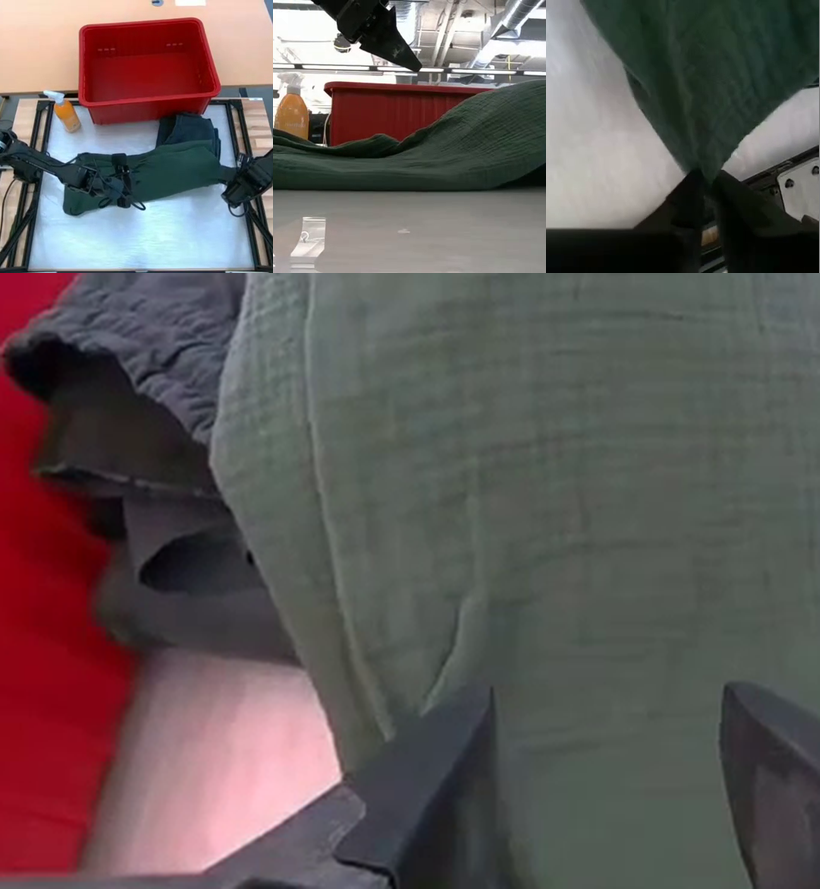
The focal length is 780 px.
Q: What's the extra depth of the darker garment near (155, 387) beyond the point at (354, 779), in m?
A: 0.188 m
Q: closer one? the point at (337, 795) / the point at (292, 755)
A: The point at (337, 795)
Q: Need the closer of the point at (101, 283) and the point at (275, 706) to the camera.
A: The point at (101, 283)
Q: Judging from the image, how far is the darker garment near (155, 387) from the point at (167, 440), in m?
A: 0.030 m
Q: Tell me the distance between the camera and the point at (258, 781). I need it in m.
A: 0.359 m
